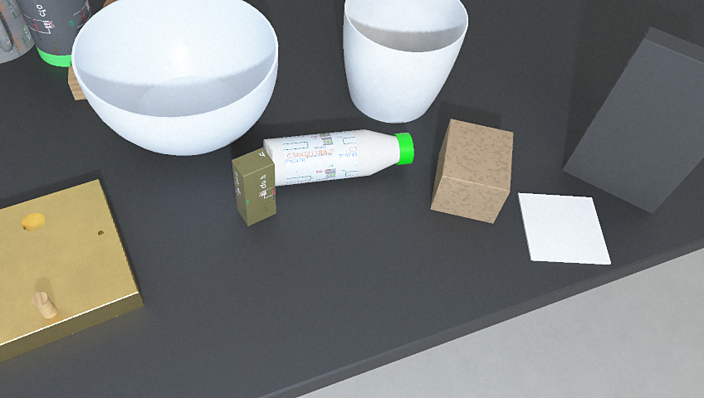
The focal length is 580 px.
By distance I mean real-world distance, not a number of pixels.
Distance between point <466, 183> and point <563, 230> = 113mm
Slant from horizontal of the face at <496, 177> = 0 deg
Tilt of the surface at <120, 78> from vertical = 34 deg
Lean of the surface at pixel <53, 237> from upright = 90 deg
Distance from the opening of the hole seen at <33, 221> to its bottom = 8mm
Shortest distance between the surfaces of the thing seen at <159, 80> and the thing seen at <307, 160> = 17mm
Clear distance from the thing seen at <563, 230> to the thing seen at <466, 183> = 22mm
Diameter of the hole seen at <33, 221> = 18mm
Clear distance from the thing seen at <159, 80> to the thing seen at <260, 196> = 37mm
